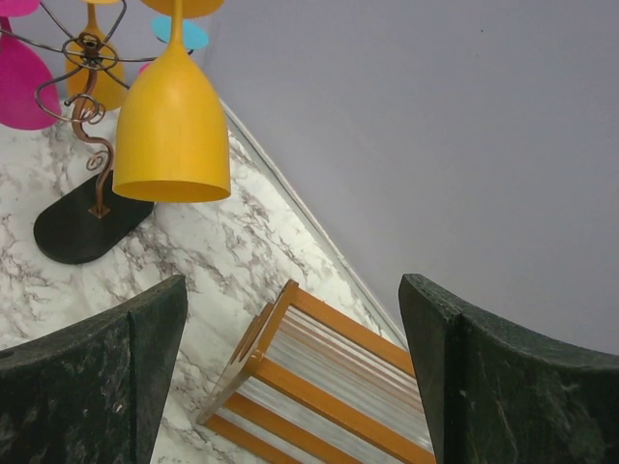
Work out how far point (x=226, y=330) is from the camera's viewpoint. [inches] 25.8
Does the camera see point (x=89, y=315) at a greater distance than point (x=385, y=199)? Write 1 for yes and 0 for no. 0
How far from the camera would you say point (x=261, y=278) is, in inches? 29.0
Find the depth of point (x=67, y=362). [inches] 2.9
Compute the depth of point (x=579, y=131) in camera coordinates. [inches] 18.5
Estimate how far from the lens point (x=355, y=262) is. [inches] 33.1
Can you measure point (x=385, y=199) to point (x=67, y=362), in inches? 27.0
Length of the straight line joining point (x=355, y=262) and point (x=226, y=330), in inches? 12.7
